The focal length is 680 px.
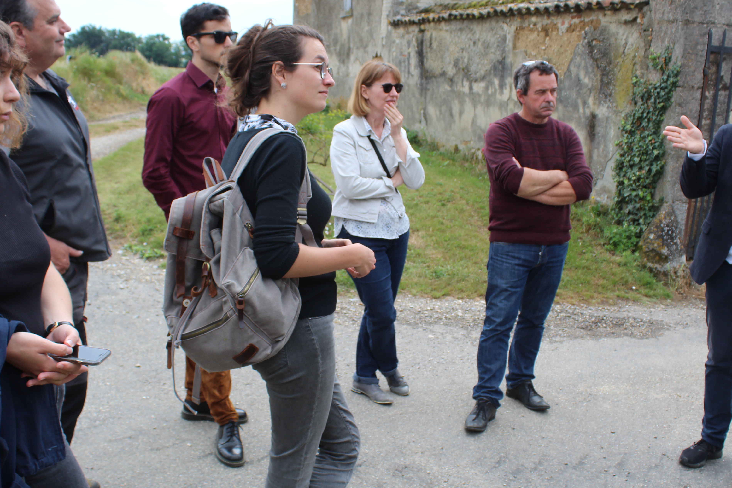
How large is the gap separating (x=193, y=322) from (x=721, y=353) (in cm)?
271

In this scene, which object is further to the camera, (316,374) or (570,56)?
(570,56)

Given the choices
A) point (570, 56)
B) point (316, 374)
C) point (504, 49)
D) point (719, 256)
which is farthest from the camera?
point (504, 49)

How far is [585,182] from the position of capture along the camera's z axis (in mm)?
3785

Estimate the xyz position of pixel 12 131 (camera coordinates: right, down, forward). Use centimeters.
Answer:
(-100, -32, 194)

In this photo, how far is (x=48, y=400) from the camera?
185 cm

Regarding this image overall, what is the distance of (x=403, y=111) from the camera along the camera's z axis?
13.9 meters

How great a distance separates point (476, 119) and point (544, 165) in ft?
24.6

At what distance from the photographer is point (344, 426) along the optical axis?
239 centimetres

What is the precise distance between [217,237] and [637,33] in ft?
21.0

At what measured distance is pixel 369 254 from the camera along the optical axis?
86.3 inches

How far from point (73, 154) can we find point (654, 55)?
5.73 meters

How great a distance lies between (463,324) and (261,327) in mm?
3610

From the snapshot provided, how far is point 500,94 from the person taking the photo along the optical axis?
34.2ft

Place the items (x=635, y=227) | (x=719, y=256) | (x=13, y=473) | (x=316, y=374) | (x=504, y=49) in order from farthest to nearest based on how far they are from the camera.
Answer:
(x=504, y=49)
(x=635, y=227)
(x=719, y=256)
(x=316, y=374)
(x=13, y=473)

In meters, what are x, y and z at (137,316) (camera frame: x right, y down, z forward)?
(-1.84, 0.59, 5.47)

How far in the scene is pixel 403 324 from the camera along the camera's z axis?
539 cm

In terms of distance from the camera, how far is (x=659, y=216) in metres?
6.66

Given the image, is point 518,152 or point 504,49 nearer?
point 518,152

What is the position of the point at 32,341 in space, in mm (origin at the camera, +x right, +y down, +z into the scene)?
(-831, 244, 1699)

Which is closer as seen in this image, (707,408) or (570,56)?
(707,408)

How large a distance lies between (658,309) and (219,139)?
4209 millimetres

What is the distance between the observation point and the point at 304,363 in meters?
2.13
